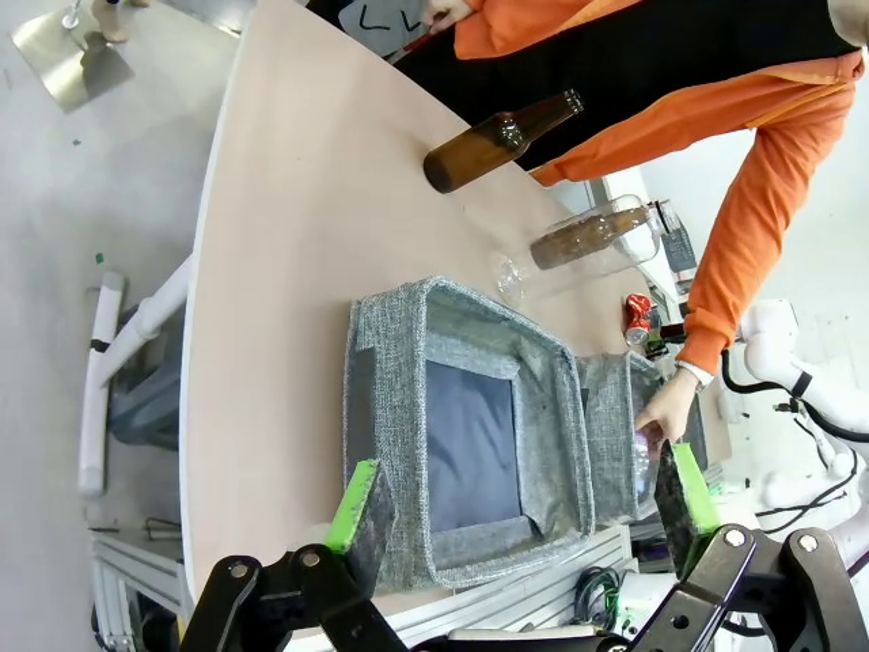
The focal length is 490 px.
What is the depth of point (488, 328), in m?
0.481
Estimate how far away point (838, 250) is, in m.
2.596
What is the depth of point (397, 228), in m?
0.485
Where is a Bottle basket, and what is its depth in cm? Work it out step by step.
Position in the image: (394, 406)
Edge pixels: (445, 279), (480, 582)
Size in the image = sqrt((480 - 445)^2 + (582 - 279)^2) = 305 px
Real size: about 22.2 cm
Depth = focal length * real size / size in the image = 490 * 22.2 / 305 = 35.7 cm
